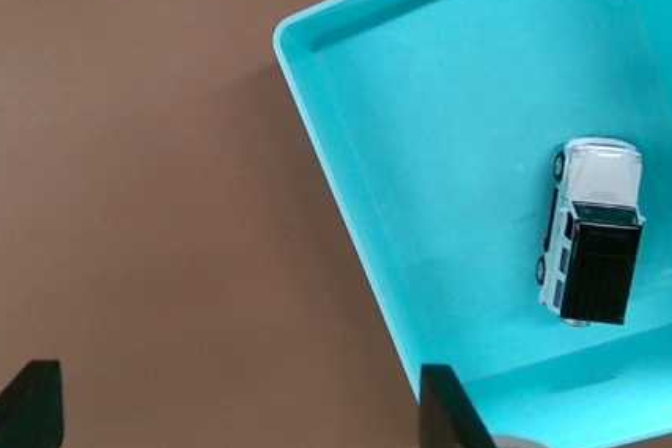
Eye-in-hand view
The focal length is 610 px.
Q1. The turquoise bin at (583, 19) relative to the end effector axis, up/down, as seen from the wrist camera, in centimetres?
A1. 12.5 centimetres up

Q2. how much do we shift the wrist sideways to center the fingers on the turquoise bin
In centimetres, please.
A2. 22.1 centimetres right

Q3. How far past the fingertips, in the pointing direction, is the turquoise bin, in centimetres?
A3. Roughly 27.4 centimetres

